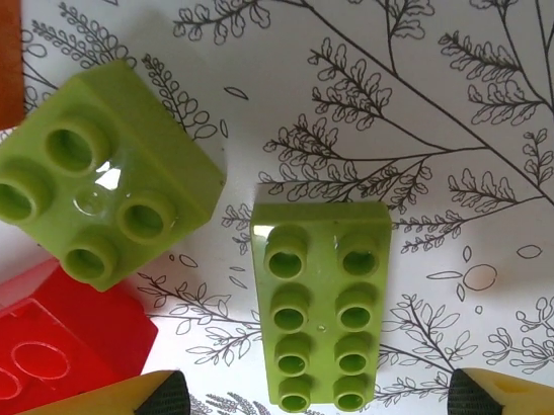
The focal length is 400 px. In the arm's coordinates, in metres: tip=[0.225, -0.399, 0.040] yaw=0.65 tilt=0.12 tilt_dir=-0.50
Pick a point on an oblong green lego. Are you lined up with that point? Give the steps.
Oblong green lego: at (317, 307)
Spot straight below the gripper: (315, 349)
Offset right in the image ≈ 0.001 m
Offset up in the image ≈ 0.013 m
Image right, in the arm's axes = (cos(yaw), sin(yaw)) = (cos(0.65), sin(0.65)) = (0.796, 0.605)
Image up, in the arm's axes = (-sin(yaw), cos(yaw)) = (-0.605, 0.796)
Move = offset right × image right + offset up × image up = 0.001 × (0.796, 0.605) + 0.013 × (-0.605, 0.796) = (-0.007, 0.011) m
Goal = tip + move = (0.225, -0.399) + (-0.007, 0.011) = (0.218, -0.388) m
Length of the move = √((-0.007)² + 0.011²) = 0.013 m
Lined up (within 0.02 m)? 0.013 < 0.02, so yes
